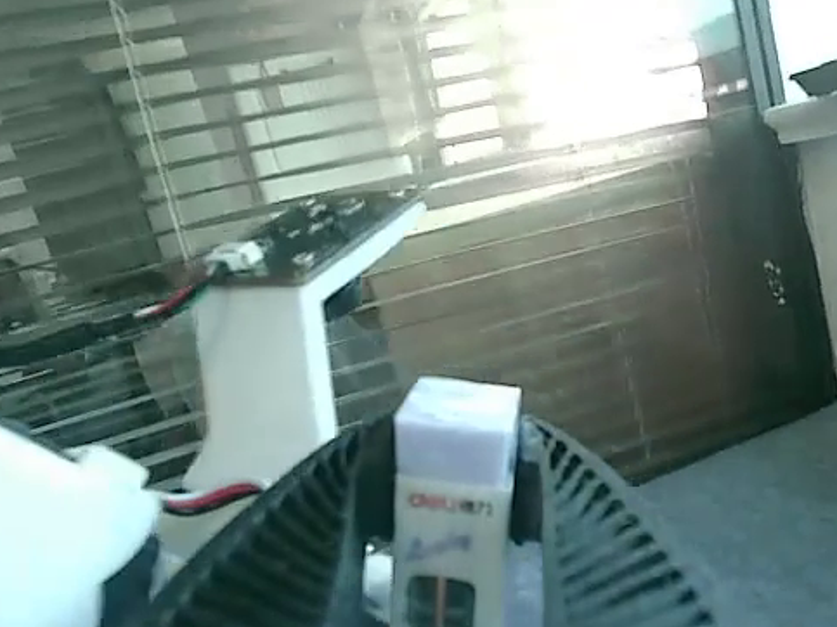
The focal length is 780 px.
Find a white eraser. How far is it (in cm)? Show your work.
Pixel: (453, 529)
Opposite edges: (394, 538), (508, 542)
Size in the image = sqrt((508 - 394)^2 + (542 - 538)^2) = 114 px
Actual size: about 1.7 cm
Distance from the camera = focal length * actual size / size in the image = 780 * 1.7 / 114 = 11.6 cm
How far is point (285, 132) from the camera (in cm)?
60.4
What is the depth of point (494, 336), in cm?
66.7
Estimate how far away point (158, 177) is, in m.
0.579
